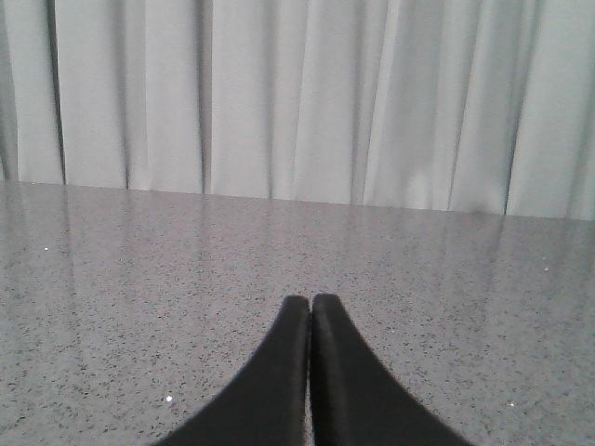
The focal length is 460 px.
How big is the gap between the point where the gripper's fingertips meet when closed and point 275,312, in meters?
0.30

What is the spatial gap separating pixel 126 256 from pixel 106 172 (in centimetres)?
33.5

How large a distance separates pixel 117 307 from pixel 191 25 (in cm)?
49.5

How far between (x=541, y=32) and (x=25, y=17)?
2.641 feet

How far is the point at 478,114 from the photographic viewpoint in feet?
2.37

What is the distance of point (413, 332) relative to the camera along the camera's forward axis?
0.39 metres

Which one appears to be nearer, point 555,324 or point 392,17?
point 555,324

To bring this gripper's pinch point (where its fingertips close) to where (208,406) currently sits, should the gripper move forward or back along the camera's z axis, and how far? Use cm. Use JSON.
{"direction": "back", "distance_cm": 5.0}

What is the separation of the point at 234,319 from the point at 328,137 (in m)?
0.43

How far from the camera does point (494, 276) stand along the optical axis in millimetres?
512

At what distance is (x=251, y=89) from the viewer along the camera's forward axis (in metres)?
0.74

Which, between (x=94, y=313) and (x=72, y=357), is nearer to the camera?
(x=72, y=357)

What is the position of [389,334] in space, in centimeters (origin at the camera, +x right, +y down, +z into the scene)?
(8.5, 10.9, 38.5)

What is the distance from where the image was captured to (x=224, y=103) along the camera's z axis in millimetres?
749

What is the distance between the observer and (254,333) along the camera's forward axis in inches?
14.72

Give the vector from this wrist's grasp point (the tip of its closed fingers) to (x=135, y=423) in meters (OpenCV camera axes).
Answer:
(-0.089, 0.099, 0.152)

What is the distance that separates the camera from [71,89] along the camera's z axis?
2.498 feet

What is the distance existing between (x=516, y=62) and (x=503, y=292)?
0.41 meters

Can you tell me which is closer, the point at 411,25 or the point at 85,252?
the point at 85,252

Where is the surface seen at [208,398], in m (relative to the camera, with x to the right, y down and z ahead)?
(-0.050, 0.125, 0.297)

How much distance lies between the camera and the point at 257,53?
2.411ft

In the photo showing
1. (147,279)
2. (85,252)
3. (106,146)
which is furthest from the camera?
(106,146)

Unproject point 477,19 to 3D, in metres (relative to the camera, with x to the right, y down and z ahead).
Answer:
(0.282, -0.273, 0.686)

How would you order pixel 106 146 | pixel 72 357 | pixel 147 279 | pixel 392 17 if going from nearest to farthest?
pixel 72 357 < pixel 147 279 < pixel 392 17 < pixel 106 146

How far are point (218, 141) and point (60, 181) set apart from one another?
29.3cm

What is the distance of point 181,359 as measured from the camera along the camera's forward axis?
336 mm

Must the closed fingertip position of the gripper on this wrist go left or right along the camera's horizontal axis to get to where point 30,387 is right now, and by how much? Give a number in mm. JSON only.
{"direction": "left", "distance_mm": 165}
